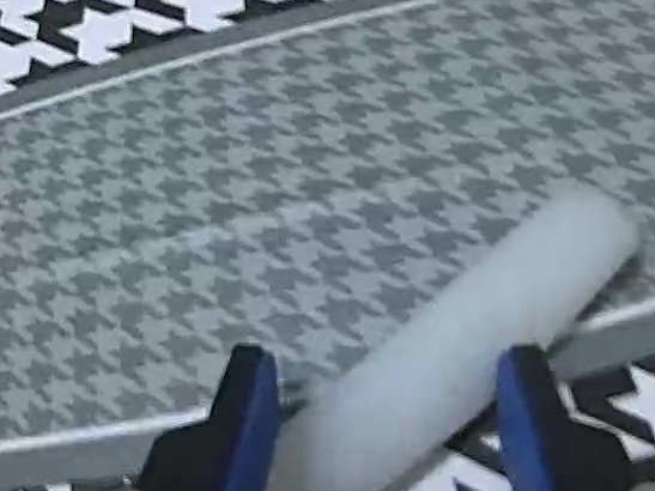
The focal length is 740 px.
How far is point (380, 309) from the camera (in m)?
0.142
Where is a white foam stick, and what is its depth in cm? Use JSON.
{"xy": [426, 381], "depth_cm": 12.1}
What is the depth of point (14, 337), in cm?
14.9
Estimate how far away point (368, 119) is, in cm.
17.4
